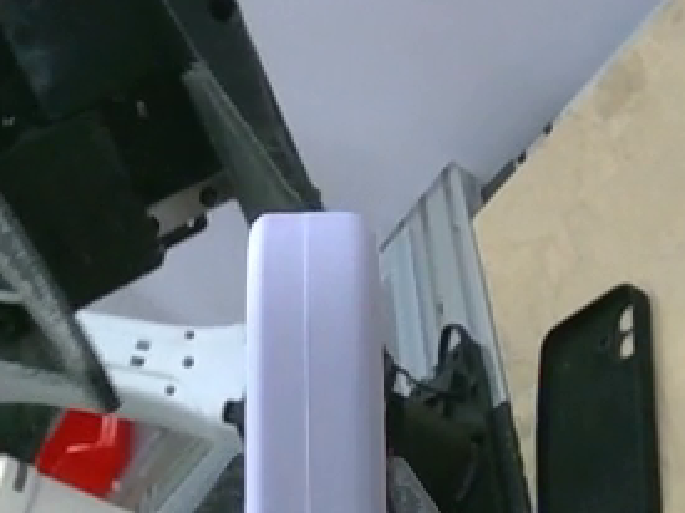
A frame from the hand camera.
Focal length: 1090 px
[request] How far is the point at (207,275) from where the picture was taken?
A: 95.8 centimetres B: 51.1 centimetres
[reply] A
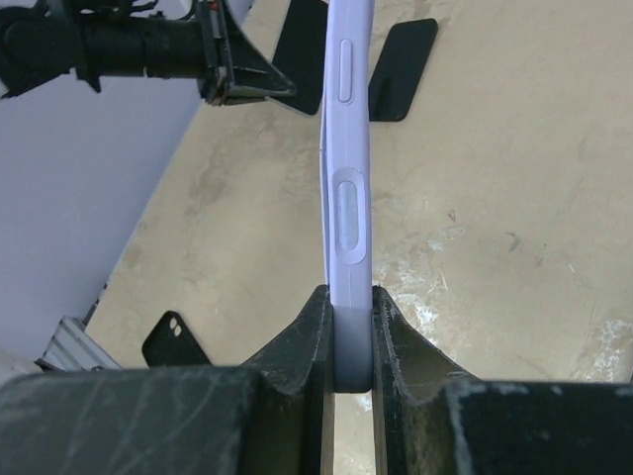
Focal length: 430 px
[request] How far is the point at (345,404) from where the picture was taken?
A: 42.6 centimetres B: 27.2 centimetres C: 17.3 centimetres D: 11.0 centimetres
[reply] A
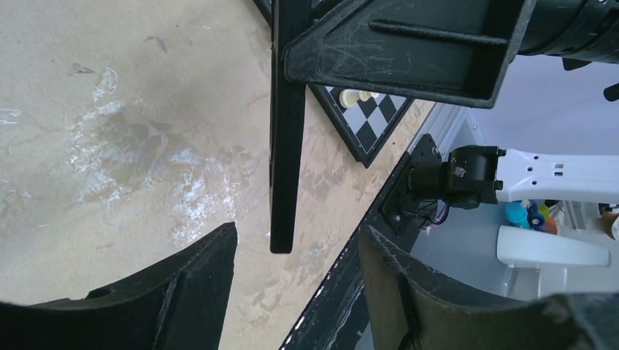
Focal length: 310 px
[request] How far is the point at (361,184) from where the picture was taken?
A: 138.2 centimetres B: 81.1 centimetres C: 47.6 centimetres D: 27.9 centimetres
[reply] C
